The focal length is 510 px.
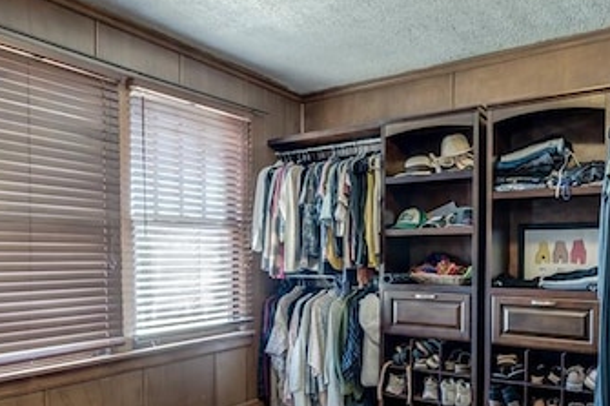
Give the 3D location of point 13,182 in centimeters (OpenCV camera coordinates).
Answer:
(-135, -8, 247)

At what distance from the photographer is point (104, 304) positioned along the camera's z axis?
2777mm

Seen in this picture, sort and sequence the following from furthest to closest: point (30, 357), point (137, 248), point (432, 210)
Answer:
point (432, 210) → point (137, 248) → point (30, 357)

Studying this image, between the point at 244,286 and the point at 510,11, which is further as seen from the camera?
the point at 244,286

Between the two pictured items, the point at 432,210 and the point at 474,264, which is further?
the point at 432,210

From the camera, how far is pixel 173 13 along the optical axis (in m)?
2.90

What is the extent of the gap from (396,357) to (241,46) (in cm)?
221

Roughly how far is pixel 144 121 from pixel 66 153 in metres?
0.53

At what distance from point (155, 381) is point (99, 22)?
2000 millimetres

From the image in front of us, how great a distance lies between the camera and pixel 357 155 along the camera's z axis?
362cm

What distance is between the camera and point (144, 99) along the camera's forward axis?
3102mm

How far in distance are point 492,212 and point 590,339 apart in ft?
2.86

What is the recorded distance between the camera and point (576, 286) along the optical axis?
8.76ft

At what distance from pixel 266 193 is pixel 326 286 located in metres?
0.83

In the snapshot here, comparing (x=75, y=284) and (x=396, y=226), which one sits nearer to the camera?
(x=75, y=284)

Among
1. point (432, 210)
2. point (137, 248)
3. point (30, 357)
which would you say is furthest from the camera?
point (432, 210)

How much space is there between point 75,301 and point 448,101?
2.66 m

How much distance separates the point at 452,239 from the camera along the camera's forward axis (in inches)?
139

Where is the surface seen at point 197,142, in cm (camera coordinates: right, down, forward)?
(-68, -37, 340)

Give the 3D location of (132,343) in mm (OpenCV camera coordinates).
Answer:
(-976, 805, 2883)

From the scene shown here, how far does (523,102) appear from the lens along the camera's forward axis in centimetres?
306

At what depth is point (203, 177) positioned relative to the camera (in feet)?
11.2

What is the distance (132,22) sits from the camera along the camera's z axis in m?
3.00
